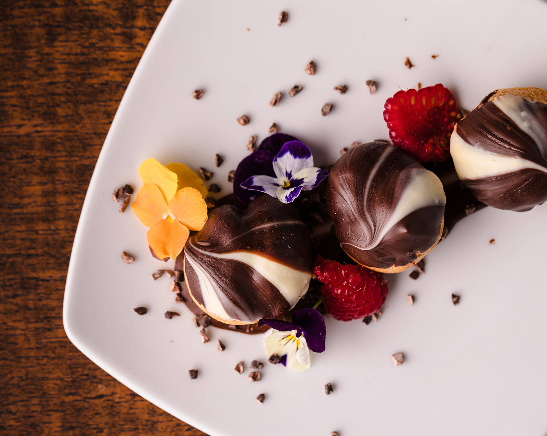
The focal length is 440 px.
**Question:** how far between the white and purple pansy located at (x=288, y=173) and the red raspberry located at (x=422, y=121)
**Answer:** Approx. 42 mm.

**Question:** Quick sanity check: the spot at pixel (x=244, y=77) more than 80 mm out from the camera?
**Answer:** Yes.

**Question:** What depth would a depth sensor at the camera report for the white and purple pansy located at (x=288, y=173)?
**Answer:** Approx. 134 mm.

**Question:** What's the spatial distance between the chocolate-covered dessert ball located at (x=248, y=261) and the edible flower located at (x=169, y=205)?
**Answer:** Approx. 30 mm.

